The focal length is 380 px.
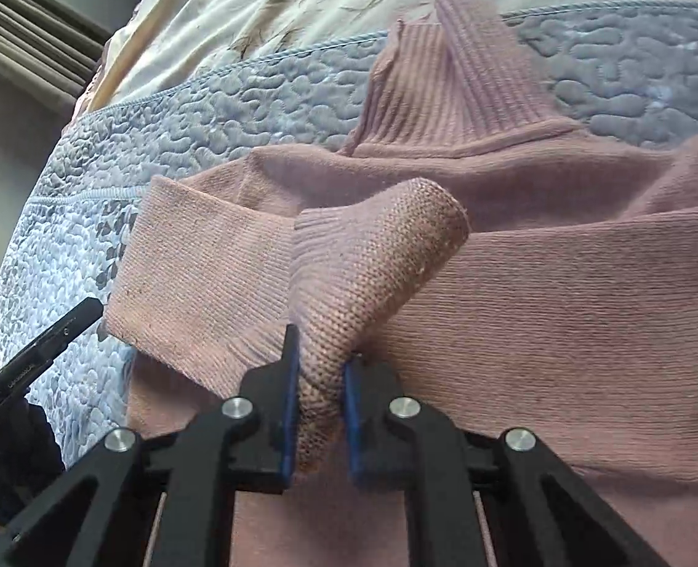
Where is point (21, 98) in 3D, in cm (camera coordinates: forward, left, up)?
(77.6, 107.4, 58.1)

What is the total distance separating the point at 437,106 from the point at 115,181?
0.413 metres

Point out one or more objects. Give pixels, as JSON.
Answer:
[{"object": "ribbed cuff", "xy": [367, 260]}]

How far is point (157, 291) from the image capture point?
0.792 feet

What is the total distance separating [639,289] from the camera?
0.146 m

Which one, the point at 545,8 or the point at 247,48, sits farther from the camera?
the point at 247,48

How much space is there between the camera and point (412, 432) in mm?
74

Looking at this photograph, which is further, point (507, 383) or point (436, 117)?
point (436, 117)

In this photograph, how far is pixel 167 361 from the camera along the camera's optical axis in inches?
8.62

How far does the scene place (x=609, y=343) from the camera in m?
0.153

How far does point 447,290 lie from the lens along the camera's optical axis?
20.8 centimetres

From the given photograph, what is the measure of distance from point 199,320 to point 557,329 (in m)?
0.203

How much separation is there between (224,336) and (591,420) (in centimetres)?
19.9

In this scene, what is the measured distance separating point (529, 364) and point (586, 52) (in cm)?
22.1

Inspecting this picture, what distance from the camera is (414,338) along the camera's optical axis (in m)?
0.208

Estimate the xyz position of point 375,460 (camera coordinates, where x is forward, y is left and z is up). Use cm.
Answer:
(7.0, -0.6, -3.6)

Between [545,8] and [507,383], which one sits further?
[545,8]

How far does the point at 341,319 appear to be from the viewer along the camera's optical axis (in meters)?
0.110
